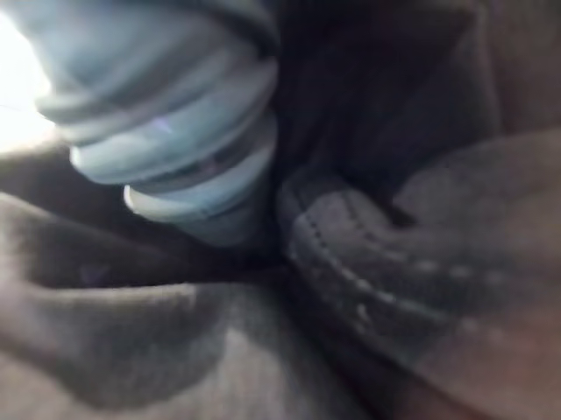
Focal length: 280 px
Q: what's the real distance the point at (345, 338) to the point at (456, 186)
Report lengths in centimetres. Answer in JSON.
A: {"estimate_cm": 4.5}
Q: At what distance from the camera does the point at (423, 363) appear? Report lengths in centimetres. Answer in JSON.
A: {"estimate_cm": 4.9}
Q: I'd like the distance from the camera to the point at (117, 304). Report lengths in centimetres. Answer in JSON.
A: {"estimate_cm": 6.4}
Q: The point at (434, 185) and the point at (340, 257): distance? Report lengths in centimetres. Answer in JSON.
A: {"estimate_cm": 3.2}
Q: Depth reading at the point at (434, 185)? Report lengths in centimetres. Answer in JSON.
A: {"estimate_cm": 7.1}
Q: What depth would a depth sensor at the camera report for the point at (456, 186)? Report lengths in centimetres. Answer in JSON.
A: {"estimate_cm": 6.7}
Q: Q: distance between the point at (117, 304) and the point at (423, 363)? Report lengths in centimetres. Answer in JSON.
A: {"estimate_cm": 6.4}
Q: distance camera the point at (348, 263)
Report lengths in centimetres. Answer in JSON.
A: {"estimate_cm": 6.3}
